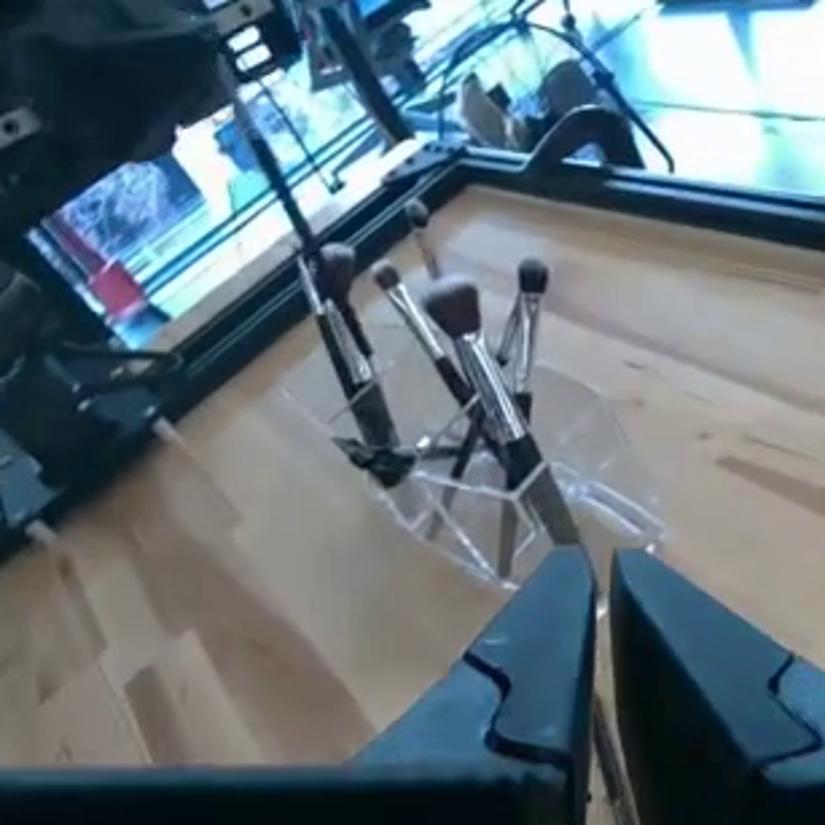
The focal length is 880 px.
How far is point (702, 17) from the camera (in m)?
3.194
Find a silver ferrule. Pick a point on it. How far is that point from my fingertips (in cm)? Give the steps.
Where the fingertips would meet: at (616, 580), depth ≈ 10.9 cm
Silver ferrule: at (503, 420), depth ≈ 33.3 cm
Forward = object depth - fingertip depth = 33.3 - 10.9 = 22.4 cm
Right of the fingertips ≈ -2.1 cm
Down from the fingertips ≈ -2.3 cm
Total distance = sqrt(forward^2 + right^2 + down^2) = sqrt(22.4^2 + (-2.1)^2 + (-2.3)^2) = 22.6 cm
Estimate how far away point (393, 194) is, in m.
0.727
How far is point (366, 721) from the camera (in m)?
0.356
